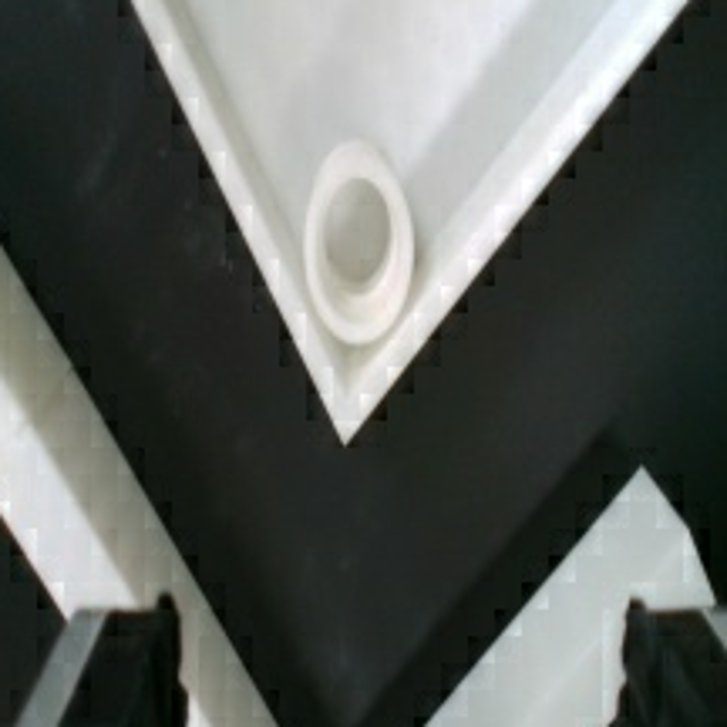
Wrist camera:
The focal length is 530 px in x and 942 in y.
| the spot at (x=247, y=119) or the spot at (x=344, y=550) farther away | The spot at (x=344, y=550) |
